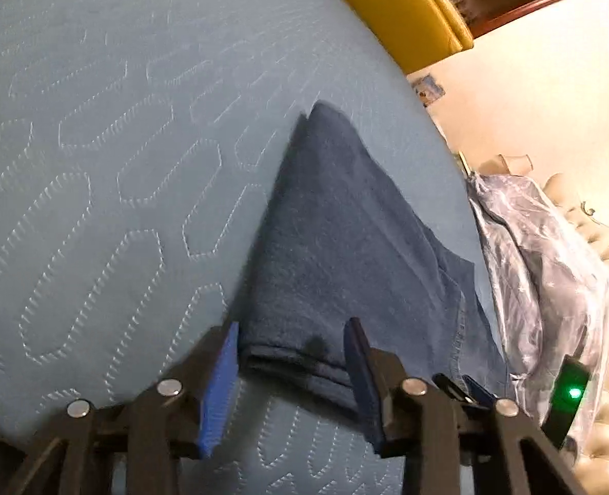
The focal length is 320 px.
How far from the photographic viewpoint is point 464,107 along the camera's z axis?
202.5cm

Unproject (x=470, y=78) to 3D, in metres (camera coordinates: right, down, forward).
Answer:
(1.222, -1.236, 1.870)

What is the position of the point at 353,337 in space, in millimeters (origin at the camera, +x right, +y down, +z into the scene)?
(18, 32, 111)

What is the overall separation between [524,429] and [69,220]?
0.152 metres

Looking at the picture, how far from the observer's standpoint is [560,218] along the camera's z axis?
43.99 inches

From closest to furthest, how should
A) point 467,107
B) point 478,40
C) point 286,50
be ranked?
1. point 286,50
2. point 478,40
3. point 467,107

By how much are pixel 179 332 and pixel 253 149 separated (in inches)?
4.80

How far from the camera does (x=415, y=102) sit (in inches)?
45.15

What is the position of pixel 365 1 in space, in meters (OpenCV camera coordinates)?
(0.312, -1.227, 1.228)

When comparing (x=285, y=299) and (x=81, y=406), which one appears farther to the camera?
(x=285, y=299)

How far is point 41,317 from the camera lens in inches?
2.81

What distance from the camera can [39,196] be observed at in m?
0.081

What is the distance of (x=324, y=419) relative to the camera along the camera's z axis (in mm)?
149

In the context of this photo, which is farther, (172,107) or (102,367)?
(172,107)

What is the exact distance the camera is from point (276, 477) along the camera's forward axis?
0.113 meters

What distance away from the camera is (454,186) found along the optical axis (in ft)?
3.418

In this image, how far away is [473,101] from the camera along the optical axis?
197.4 centimetres

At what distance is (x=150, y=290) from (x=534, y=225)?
142.8cm

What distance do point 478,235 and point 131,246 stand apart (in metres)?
1.335

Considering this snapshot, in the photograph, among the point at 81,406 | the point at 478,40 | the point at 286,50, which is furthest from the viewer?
the point at 478,40

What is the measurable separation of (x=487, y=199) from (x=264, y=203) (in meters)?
1.467

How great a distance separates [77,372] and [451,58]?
8.199ft
